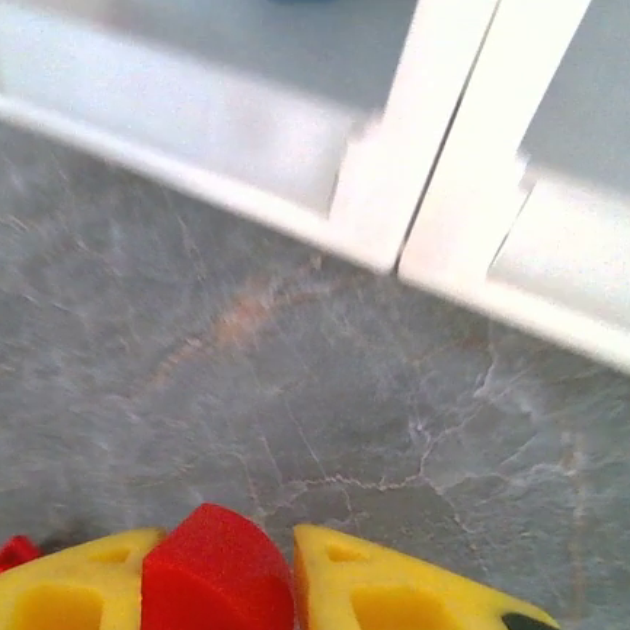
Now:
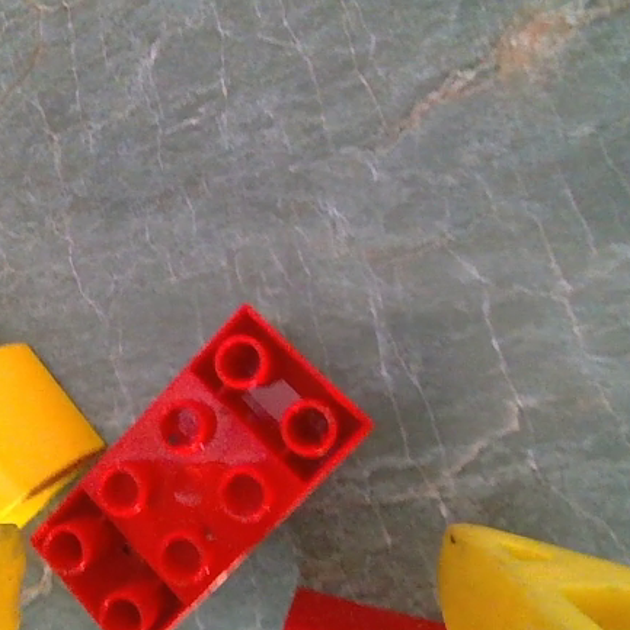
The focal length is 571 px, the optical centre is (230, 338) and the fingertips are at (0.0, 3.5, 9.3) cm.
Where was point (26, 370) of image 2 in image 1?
out of view
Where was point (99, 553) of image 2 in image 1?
out of view
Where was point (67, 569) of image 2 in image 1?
out of view
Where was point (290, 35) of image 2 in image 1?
[73, 303]
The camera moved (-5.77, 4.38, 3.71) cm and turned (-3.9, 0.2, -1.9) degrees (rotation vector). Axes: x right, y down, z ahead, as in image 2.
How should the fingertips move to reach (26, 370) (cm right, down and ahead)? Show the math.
In image 1: out of view, so can't triangulate
Estimated depth ≈ 12.8 cm
Right of the camera = (x − centre x) × depth ÷ focal length = (26 − 230) × 12.8 ÷ 571 = -4.6 cm
Down from the camera = (y − centre y) × depth ÷ focal length = (370 − 338) × 12.8 ÷ 571 = 0.7 cm
From the fingertips = (right, down, depth) − fingertips = (-4.6, 0.7, 12.8) − (0.0, 3.5, 9.3) = (-4.6, -2.8, 3.5) cm
Between the fingers? no
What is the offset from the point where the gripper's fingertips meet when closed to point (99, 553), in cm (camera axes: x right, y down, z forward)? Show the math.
In image 1: out of view, so can't triangulate
Estimated depth ≈ 10.6 cm
Right of the camera = (x − centre x) × depth ÷ focal length = (99 − 230) × 10.6 ÷ 571 = -2.4 cm
Down from the camera = (y − centre y) × depth ÷ focal length = (553 − 338) × 10.6 ÷ 571 = 4.0 cm
From the fingertips = (right, down, depth) − fingertips = (-2.4, 4.0, 10.6) − (0.0, 3.5, 9.3) = (-2.4, 0.5, 1.3) cm
Between the fingers? maybe
